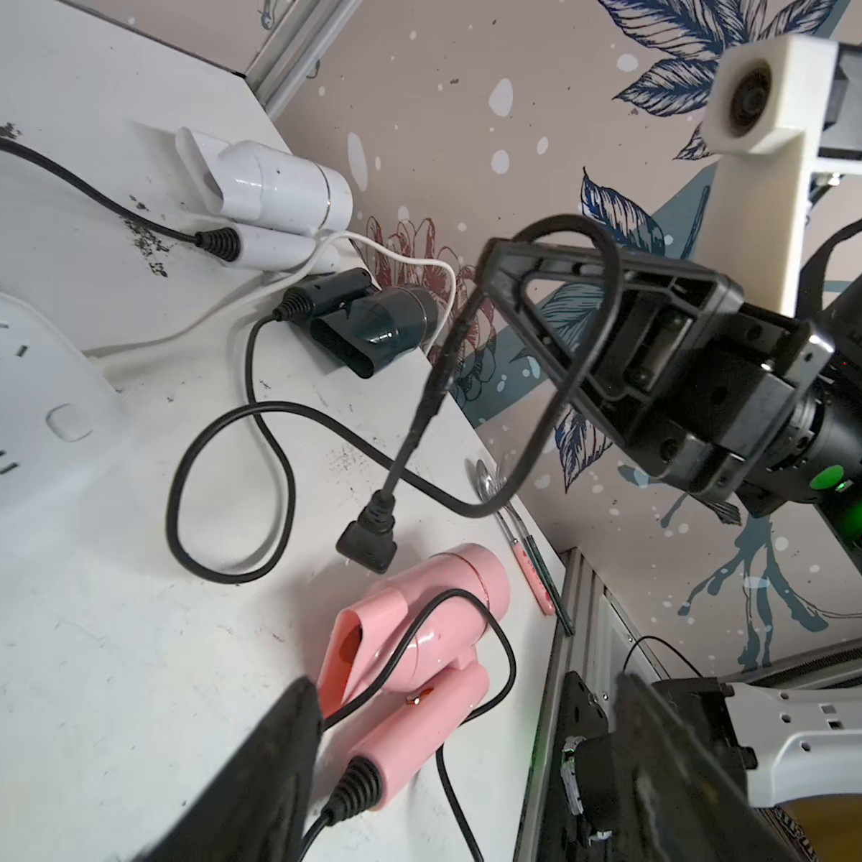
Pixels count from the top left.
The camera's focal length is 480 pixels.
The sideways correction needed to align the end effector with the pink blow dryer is 5.2cm left.
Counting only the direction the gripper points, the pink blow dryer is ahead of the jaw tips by 12.4cm.
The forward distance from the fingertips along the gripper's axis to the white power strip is 11.2cm.
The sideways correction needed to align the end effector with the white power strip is 18.8cm left.
